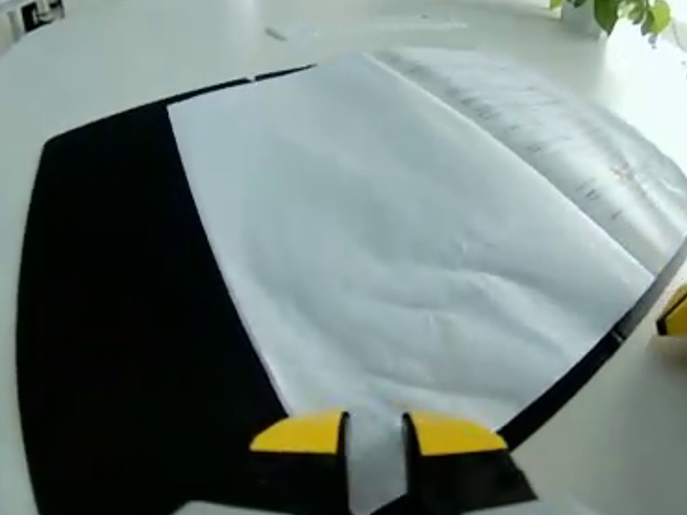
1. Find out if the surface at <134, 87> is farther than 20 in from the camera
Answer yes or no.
No.
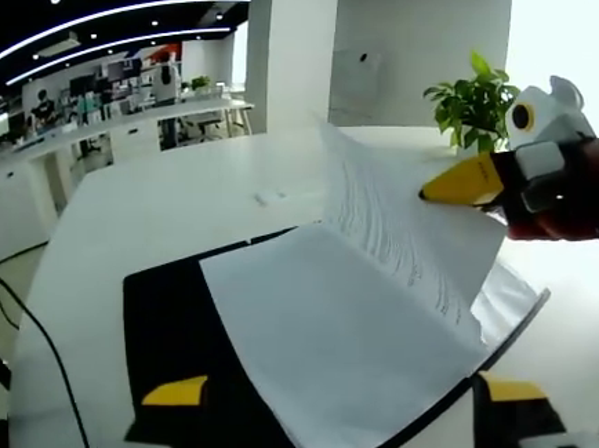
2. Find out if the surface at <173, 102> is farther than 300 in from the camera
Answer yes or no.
No.
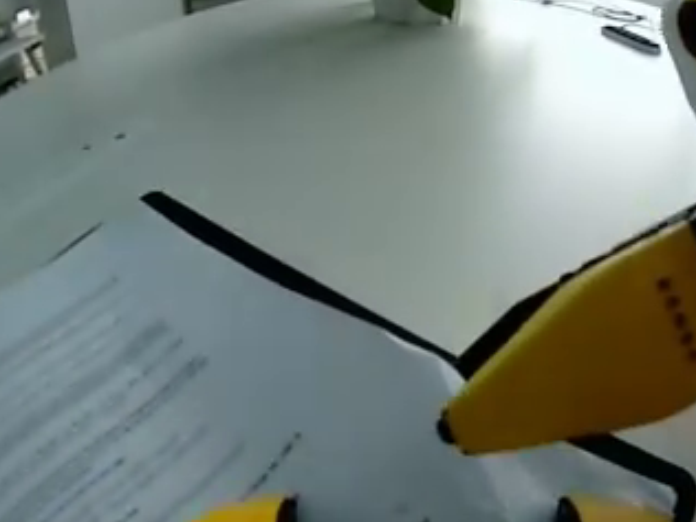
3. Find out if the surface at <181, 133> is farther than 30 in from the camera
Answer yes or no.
No.
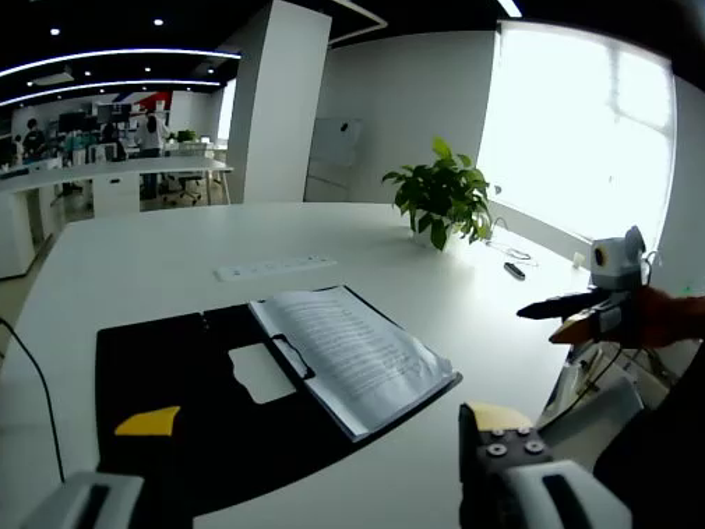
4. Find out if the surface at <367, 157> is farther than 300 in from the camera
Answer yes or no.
No.
